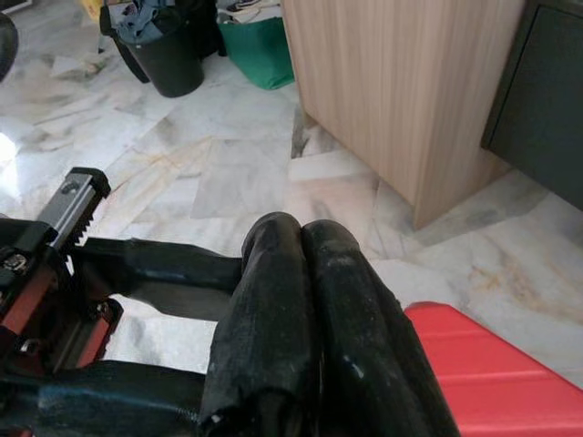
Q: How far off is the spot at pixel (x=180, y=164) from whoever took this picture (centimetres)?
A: 135.0
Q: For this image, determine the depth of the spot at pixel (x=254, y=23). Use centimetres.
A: 134.3
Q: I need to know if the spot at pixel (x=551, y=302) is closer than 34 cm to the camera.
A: No.
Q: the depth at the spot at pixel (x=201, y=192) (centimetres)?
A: 124.1
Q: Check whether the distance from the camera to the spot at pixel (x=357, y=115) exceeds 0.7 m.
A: Yes.
